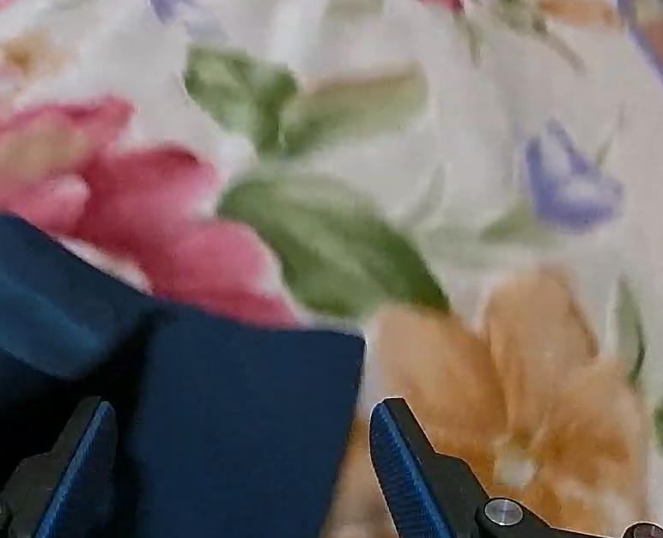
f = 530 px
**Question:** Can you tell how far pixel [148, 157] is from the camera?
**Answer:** It's roughly 17.4 cm from the lens.

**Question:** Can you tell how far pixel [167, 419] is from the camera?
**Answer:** It's roughly 11.7 cm from the lens.

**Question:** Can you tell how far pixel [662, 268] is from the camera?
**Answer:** It's roughly 18.7 cm from the lens.

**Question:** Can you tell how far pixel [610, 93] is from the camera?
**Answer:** It's roughly 26.4 cm from the lens.

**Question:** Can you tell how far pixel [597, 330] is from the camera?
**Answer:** It's roughly 16.2 cm from the lens.

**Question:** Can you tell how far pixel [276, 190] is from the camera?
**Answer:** It's roughly 17.4 cm from the lens.

